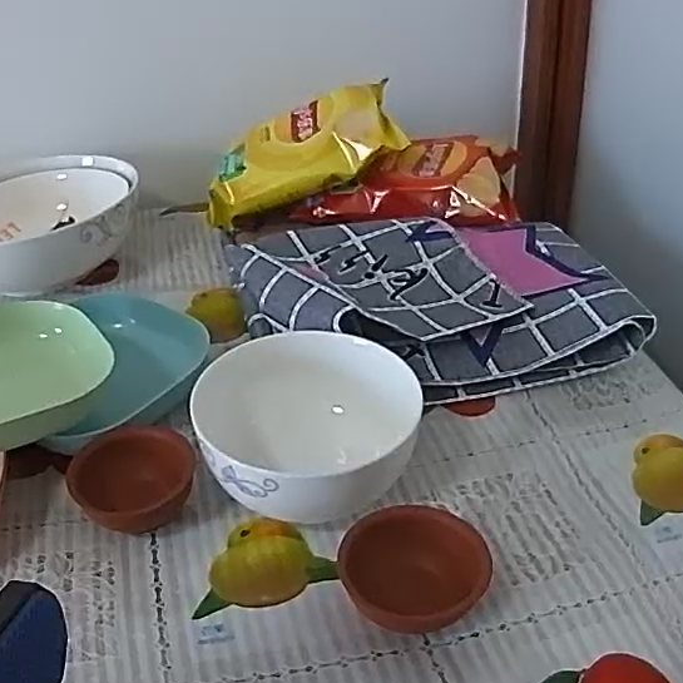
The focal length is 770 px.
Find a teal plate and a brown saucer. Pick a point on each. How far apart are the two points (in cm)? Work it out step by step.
Teal plate: pixel (161, 345), depth ≈ 51.7 cm
Brown saucer: pixel (411, 565), depth ≈ 36.3 cm
Gap in the image plane ≈ 20.3 cm
Depth gap = 51.7 - 36.3 = 15.4 cm
Total distance = sqrt(gap in the image plane^2 + depth gap^2) = sqrt(20.3^2 + 15.4^2) = 25.5 cm
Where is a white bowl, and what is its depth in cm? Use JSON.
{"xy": [306, 424], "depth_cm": 44.3}
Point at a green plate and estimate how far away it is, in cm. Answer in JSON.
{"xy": [0, 379], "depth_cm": 45.1}
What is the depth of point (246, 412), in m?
0.431
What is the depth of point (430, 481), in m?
0.437
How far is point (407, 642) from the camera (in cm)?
34.7
